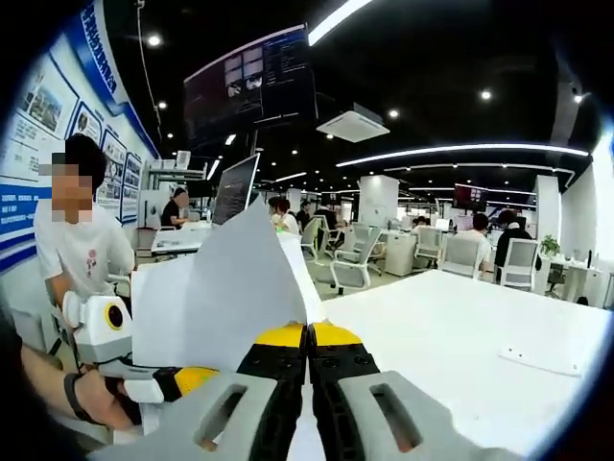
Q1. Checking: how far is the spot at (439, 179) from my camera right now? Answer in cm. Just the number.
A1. 442.1

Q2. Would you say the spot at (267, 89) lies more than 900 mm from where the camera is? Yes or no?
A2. No

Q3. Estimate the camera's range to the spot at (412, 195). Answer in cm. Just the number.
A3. 466.4

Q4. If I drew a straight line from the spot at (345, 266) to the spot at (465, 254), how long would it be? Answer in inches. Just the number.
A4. 51.1

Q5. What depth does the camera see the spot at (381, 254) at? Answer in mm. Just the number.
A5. 3373

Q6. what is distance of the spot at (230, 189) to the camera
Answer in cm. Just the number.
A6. 64.5

